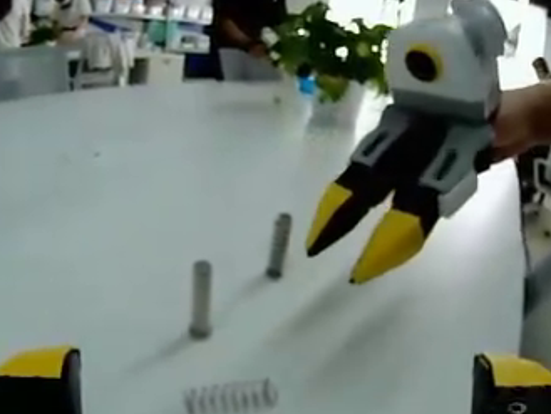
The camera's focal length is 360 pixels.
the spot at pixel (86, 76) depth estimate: 2364 mm.
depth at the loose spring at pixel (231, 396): 190 mm.
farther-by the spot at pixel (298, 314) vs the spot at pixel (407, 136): 35 mm.
